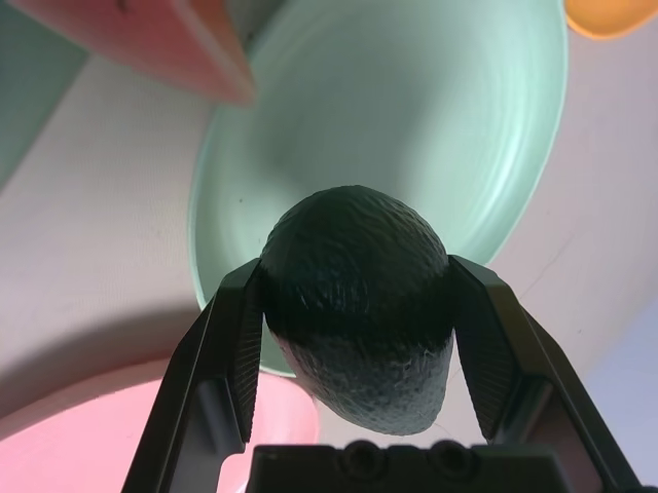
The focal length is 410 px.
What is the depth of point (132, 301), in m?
0.159
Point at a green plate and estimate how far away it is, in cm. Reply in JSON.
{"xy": [426, 102], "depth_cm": 17.8}
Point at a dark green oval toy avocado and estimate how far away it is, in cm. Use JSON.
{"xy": [355, 264], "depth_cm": 9.9}
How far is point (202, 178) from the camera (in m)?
0.148
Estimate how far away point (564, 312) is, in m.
0.403
